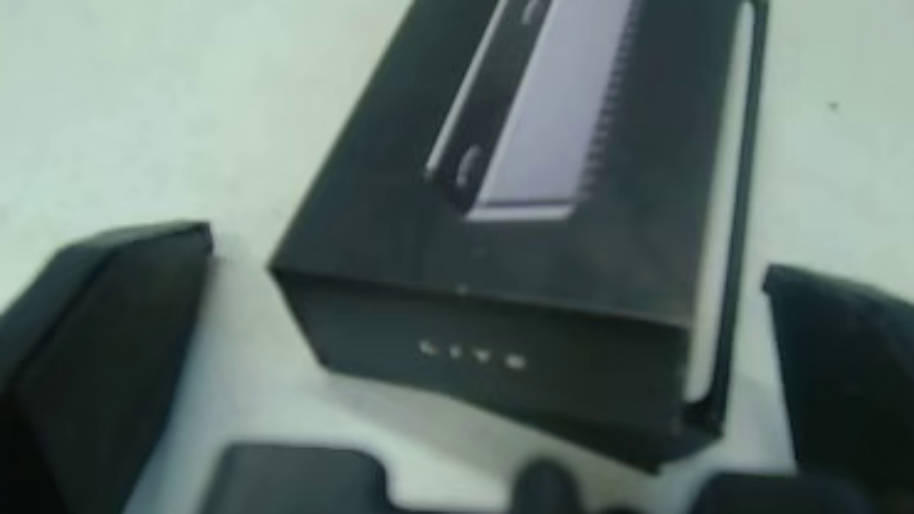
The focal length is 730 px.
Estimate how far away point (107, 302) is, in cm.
8.6
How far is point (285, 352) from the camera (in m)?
0.11
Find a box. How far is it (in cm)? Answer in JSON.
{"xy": [492, 245], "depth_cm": 9.6}
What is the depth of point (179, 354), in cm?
10.6
